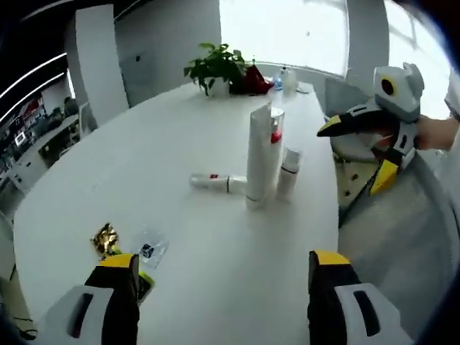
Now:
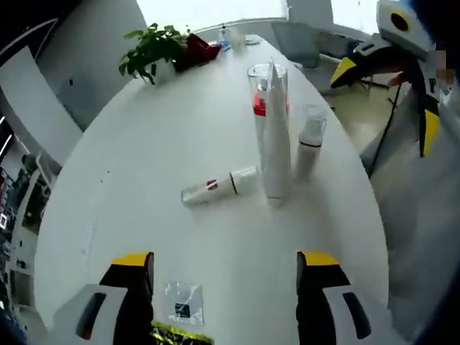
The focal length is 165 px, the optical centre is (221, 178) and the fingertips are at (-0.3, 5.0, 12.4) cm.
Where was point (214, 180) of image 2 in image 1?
[216, 176]
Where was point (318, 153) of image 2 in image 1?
[294, 179]
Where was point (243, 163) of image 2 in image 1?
[243, 174]
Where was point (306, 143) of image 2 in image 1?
[285, 168]
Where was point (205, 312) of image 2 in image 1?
[162, 259]
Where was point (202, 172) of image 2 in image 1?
[212, 167]
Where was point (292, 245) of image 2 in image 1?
[254, 241]
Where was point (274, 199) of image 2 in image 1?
[250, 201]
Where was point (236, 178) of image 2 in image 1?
[232, 180]
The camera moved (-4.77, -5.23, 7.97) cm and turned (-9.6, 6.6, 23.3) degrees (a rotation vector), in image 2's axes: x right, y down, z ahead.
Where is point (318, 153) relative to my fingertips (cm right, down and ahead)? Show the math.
Match in image 1: (294, 179)
Lens distortion: too large to triangulate
Estimated depth ≈ 17.8 cm
Right of the camera ≈ 12.1 cm
Down from the camera ≈ -3.2 cm
Offset = (right, down, depth) - fingertips = (12.1, -3.2, 17.8) - (-0.3, 5.0, 12.4) = (12.4, -8.2, 5.4) cm
Between the fingers? no
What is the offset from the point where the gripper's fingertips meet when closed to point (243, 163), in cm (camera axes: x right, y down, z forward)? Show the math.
Match in image 1: (243, 174)
Lens distortion: small
Without the rotation = (243, 174) rotated by (9.6, -6.6, -23.3) degrees = (216, 142)
Disparity in x = 216 - 243 = -27 px
Pixels from centre = 216 - 221 = -5 px
Depth = (focal length * move right - pixels from centre * move ahead) / disparity = (165 * (-4.77) - (-5) * 7.97) / (-27) = (-787.05 - (-39.85)) / (-27) = -747.2 / (-27) = 27.7 cm
Right of the camera = (x - centre x) * depth / focal length = (243 - 221) * 27.7 / 165 = 3.7 cm
Down from the camera = (y - centre y) * depth / focal length = (163 - 178) * 27.7 / 165 = -2.5 cm
Offset = (right, down, depth) - fingertips = (3.7, -2.5, 27.7) - (-0.3, 5.0, 12.4) = (4.0, -7.5, 15.3) cm
Between the fingers? no
